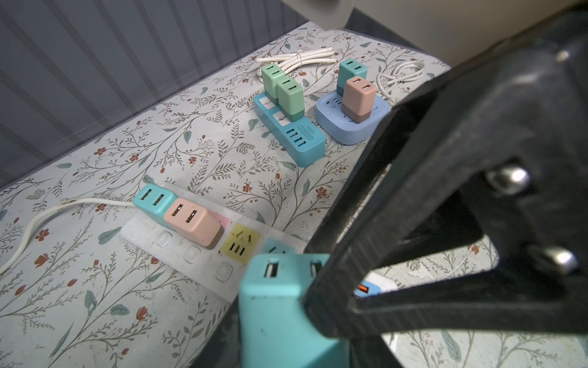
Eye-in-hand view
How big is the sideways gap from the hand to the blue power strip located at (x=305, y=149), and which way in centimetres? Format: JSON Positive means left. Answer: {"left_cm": -1.9}
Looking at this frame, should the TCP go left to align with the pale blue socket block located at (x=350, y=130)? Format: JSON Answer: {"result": false}
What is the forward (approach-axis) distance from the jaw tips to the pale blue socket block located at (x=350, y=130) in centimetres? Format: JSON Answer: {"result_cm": 24.0}
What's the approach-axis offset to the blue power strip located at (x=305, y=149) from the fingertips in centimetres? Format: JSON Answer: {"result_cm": 21.6}
